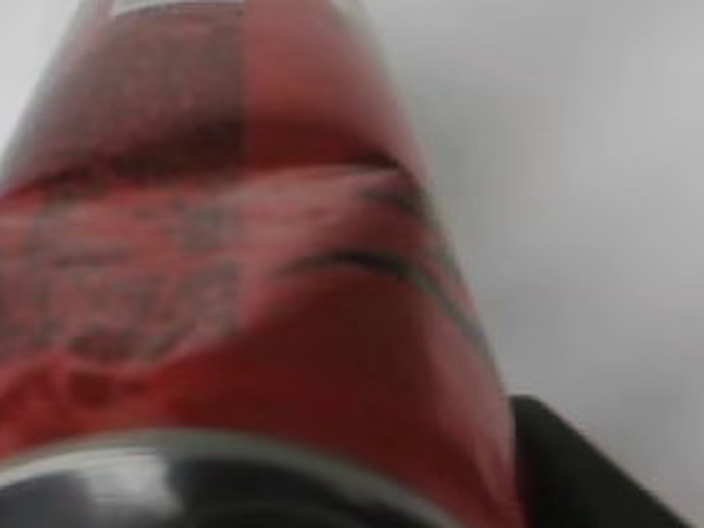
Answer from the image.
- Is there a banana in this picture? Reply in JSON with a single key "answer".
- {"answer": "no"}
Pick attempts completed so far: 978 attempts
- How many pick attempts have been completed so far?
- So far, 978 attempts have been completed.
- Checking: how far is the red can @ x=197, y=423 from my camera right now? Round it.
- About 8 cm
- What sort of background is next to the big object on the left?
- A plain whitish-grey surface
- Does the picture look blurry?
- Yes, quite blurry.
